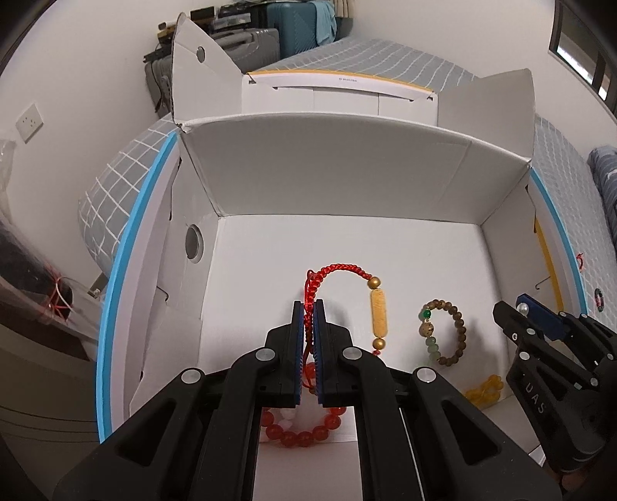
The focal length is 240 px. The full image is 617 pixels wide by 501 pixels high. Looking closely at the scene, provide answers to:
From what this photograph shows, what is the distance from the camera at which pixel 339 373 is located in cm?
7.3

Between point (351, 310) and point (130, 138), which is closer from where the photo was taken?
point (351, 310)

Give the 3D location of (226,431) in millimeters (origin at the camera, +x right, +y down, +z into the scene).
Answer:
(-20, 44, 43)

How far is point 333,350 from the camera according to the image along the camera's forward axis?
0.084m

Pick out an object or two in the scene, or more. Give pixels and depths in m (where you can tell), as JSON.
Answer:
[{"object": "white cardboard box", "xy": [348, 181], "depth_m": 0.204}, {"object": "brown bead bracelet", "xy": [444, 334]}, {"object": "red braided bracelet", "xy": [376, 313]}]

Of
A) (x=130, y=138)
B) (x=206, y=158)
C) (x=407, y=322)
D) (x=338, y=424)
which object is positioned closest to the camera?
(x=338, y=424)

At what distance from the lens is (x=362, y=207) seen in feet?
0.774

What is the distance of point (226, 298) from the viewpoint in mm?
207

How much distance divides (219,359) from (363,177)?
0.204m

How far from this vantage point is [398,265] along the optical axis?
0.735 feet

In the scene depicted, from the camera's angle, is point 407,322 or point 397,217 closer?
point 407,322

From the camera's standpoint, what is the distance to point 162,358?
0.127 meters

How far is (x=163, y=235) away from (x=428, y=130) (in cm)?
20.6

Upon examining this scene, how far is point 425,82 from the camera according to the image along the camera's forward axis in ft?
1.933

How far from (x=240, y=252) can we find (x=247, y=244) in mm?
11

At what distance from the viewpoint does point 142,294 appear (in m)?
0.111

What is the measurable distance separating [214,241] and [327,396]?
0.668 ft

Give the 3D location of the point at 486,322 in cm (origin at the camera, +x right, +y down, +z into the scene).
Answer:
(19.5, 7.5, 19.5)
